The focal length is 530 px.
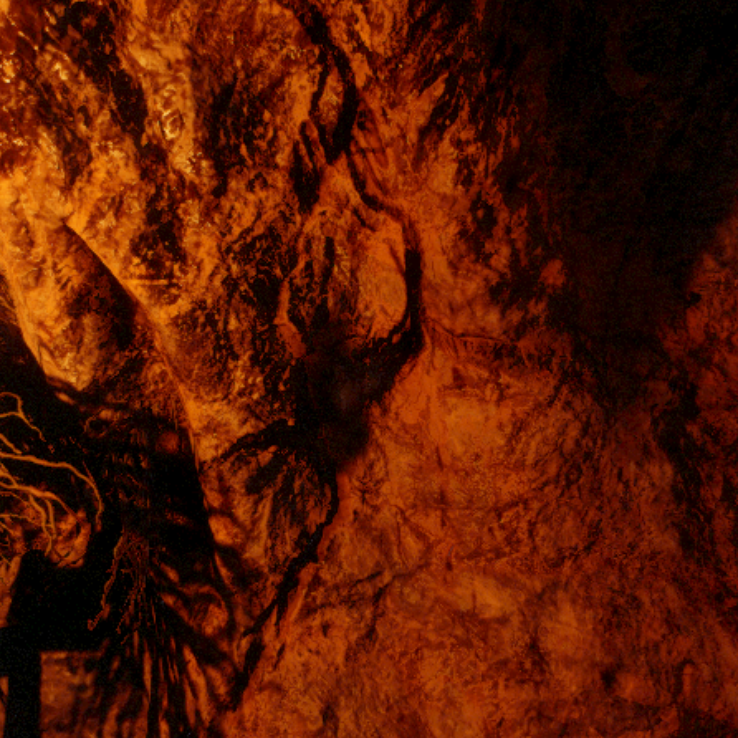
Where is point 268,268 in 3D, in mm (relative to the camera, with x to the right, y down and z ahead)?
(-298, -288, 1591)

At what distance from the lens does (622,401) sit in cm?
148

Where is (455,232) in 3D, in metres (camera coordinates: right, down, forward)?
(0.22, -0.34, 1.38)

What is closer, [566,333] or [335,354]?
[566,333]

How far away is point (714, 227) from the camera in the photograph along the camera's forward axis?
5.25ft

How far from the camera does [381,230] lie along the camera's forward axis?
1630 mm

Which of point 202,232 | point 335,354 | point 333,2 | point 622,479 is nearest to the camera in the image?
point 333,2

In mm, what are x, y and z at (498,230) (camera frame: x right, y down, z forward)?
(318, -333, 1359)

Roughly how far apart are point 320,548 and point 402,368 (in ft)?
2.04

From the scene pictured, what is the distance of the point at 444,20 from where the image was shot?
4.06ft

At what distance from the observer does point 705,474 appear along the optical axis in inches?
57.2

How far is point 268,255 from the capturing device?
5.22ft

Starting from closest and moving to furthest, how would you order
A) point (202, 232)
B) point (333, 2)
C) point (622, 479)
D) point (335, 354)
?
point (333, 2), point (622, 479), point (202, 232), point (335, 354)

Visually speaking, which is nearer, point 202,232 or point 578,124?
point 578,124

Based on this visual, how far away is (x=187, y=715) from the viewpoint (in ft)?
5.19

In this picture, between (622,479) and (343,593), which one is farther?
(343,593)

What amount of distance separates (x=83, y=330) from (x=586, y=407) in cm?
151

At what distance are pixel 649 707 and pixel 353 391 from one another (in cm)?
115

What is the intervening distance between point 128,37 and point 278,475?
125 centimetres

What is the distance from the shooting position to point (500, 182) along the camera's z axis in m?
1.35

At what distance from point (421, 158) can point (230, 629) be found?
1449 mm

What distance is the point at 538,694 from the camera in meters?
1.30

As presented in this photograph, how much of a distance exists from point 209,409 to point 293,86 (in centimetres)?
94
